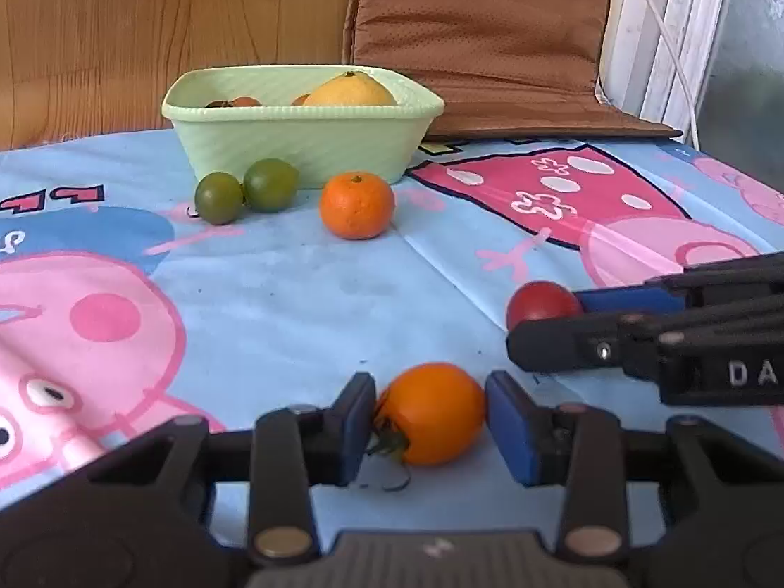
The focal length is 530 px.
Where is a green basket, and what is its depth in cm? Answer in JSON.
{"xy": [325, 142], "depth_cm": 29.5}
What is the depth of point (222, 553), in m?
0.054
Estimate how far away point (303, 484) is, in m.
0.075
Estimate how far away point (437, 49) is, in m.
0.558
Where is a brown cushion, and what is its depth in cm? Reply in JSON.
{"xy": [493, 15], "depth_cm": 56.8}
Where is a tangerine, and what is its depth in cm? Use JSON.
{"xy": [356, 203], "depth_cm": 25.5}
